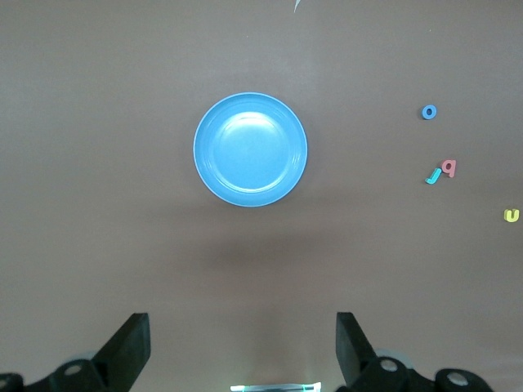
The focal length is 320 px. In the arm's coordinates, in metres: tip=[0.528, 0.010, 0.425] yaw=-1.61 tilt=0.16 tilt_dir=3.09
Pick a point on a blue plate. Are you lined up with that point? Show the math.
Blue plate: pixel (249, 138)
Spot straight below the gripper: (258, 176)
Error right in the image ≈ -0.014 m
Error up in the image ≈ 0.070 m
Image right, in the arm's axes = (cos(yaw), sin(yaw)) = (cos(-1.61), sin(-1.61)) = (-0.039, -0.999)
Image up, in the arm's axes = (-sin(yaw), cos(yaw)) = (0.999, -0.039)
Move = error right × image right + error up × image up = -0.014 × (-0.039, -0.999) + 0.070 × (0.999, -0.039) = (0.070, 0.011) m
Goal = tip + move = (0.528, 0.010) + (0.070, 0.011) = (0.598, 0.021) m
Length of the move = √(0.070² + 0.011²) = 0.071 m
Lined up (within 0.02 m)? 0.071 ≥ 0.02, so no
